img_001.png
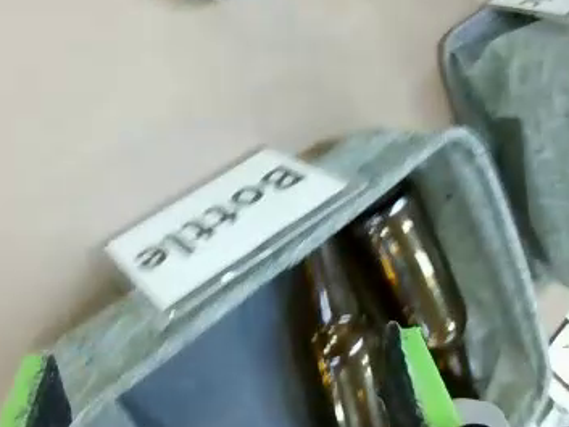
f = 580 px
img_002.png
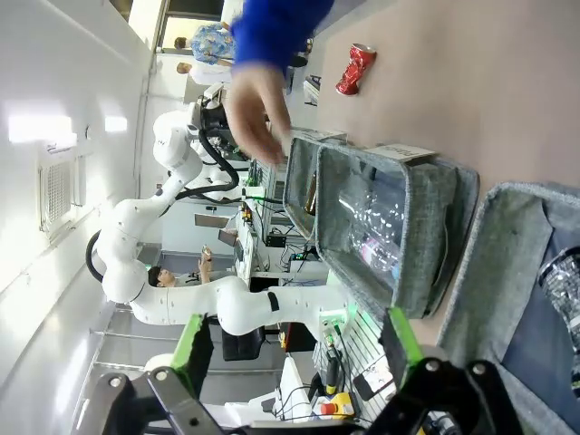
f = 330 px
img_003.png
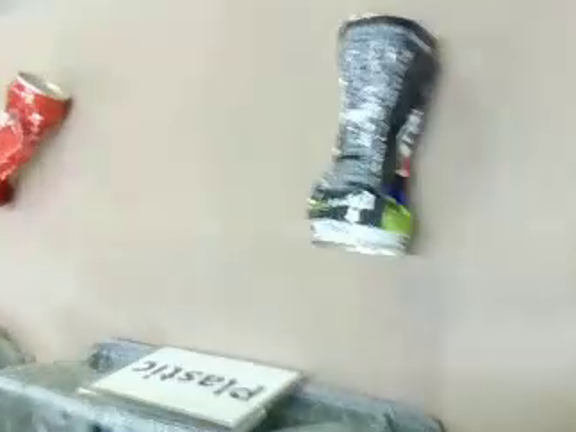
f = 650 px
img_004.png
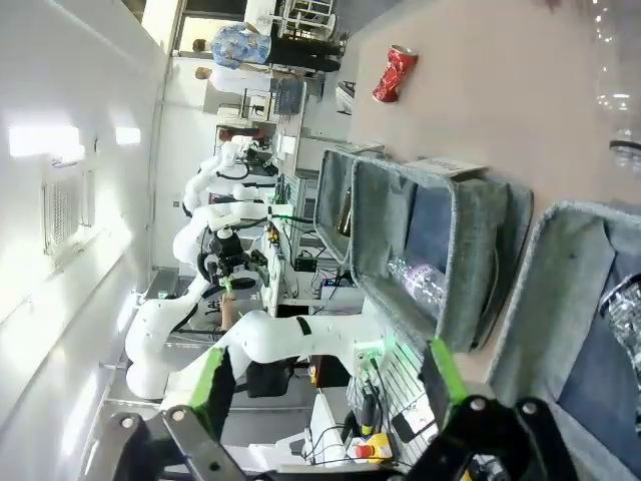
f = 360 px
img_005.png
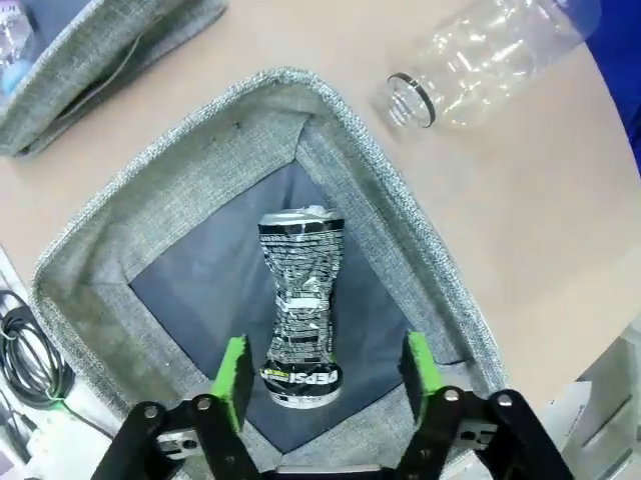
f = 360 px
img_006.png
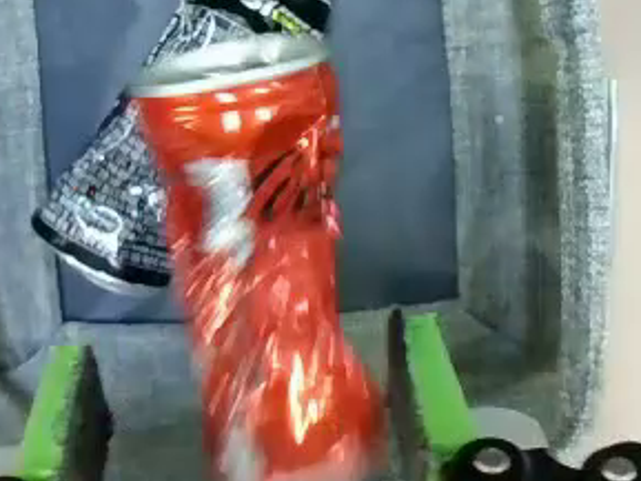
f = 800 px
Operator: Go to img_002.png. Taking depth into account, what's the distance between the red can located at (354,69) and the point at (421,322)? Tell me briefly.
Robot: Close to 52.5 cm.
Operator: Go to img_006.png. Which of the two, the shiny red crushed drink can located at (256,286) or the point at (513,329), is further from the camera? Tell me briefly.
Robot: That would be the point at (513,329).
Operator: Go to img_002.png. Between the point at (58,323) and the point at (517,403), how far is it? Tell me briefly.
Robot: 342.2 cm or so.
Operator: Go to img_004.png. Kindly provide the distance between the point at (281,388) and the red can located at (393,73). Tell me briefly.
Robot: It comes to 299.8 cm.
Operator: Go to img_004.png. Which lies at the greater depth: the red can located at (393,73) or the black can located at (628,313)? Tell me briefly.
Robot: The red can is deeper.
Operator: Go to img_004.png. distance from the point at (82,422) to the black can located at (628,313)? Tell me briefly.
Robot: Close to 382.6 cm.
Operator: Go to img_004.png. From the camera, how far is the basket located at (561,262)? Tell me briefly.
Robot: Close to 27.6 cm.
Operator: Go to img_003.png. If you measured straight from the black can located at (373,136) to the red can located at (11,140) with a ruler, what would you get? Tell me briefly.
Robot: The distance is about 33.8 cm.
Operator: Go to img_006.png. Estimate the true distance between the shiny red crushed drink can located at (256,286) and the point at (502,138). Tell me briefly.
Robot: They're about 14.7 cm apart.
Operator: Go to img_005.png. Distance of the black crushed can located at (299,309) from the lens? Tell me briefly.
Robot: Somewhere near 22.0 cm.
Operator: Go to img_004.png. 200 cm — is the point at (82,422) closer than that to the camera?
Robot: No
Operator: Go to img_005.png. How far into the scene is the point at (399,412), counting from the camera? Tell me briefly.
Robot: 28.6 cm, roughly.
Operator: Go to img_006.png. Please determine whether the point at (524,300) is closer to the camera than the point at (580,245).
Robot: No
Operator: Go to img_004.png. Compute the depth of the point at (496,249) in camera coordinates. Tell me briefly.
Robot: I'd estimate 35.7 cm.
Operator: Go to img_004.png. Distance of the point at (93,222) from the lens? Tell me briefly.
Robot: About 306.9 cm.
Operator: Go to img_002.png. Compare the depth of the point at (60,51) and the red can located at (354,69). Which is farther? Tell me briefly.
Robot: It would be the point at (60,51).
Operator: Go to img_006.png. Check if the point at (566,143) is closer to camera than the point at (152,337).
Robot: Yes
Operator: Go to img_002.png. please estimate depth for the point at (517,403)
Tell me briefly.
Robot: Maybe 24.7 cm.
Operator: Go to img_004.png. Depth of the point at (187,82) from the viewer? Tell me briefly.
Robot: Somewhere near 477.3 cm.
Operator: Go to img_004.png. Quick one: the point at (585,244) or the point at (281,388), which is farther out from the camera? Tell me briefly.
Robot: The point at (281,388).
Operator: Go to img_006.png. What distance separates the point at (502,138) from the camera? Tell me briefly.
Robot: I'd say 30.3 cm.
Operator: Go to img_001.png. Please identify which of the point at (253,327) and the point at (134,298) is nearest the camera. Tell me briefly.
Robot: Should be the point at (134,298).
